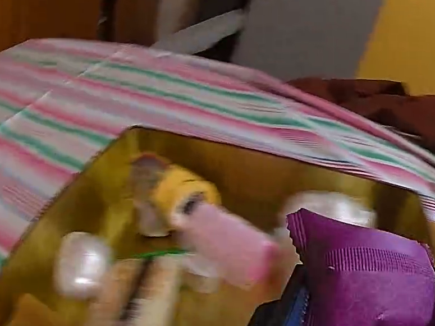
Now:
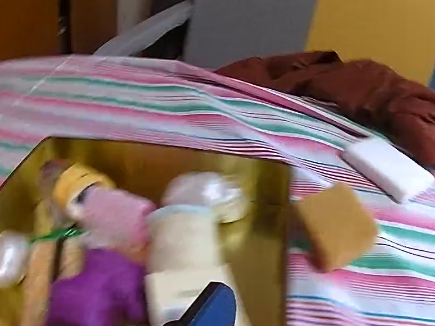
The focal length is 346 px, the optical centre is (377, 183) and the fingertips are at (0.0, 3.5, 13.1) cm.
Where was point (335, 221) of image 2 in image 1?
out of view
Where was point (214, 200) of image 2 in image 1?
[348, 221]
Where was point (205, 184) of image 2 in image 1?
[335, 205]
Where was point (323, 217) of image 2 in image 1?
out of view
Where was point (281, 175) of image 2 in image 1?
[402, 202]
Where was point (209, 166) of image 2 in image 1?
[326, 185]
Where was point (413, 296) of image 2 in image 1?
out of view
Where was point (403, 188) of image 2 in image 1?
out of view
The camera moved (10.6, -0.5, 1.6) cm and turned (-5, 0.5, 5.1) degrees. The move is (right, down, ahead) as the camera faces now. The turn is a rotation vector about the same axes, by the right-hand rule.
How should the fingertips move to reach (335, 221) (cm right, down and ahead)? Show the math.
Same point in image 1: out of view, so can't triangulate
Depth ≈ 27.9 cm
Right of the camera = (x - centre x) * depth / focal length = (335 - 377) * 27.9 / 346 = -3.4 cm
Down from the camera = (y - centre y) * depth / focal length = (221 - 183) * 27.9 / 346 = 3.1 cm
From the fingertips = (right, down, depth) - fingertips = (-3.4, 3.1, 27.9) - (0.0, 3.5, 13.1) = (-3.4, -0.4, 14.8) cm
Would the fingertips close on that exact spot? no
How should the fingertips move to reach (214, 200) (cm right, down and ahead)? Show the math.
Same point in image 1: (348, 221)
Lens distortion: too large to triangulate
Depth ≈ 25.9 cm
Right of the camera ≈ -13.2 cm
Down from the camera ≈ 1.4 cm
From the fingertips = (right, down, depth) - fingertips = (-13.2, 1.4, 25.9) - (0.0, 3.5, 13.1) = (-13.2, -2.1, 12.8) cm
Would the fingertips close on that exact spot? no
